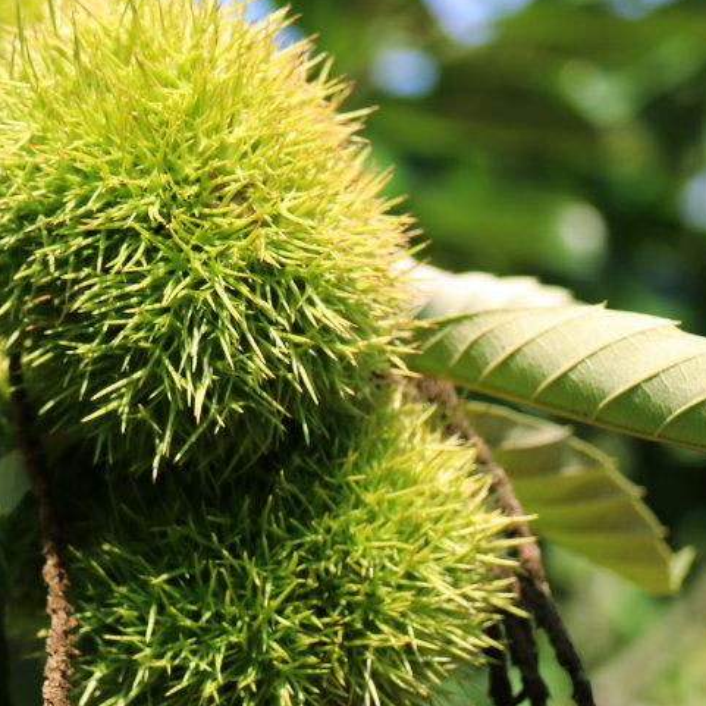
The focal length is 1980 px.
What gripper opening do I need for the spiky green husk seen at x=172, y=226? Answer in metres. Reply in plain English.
From the image, the width of the spiky green husk seen at x=172, y=226 is estimated at 0.07 metres.

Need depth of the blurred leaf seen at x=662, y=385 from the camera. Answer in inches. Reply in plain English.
The blurred leaf seen at x=662, y=385 sits 11 inches from the camera.

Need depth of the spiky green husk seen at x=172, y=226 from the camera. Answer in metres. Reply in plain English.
The spiky green husk seen at x=172, y=226 lies at roughly 0.28 metres from the camera.

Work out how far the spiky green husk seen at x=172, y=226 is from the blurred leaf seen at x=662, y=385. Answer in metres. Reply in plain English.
The Euclidean distance from the spiky green husk seen at x=172, y=226 to the blurred leaf seen at x=662, y=385 measures 0.07 metres.

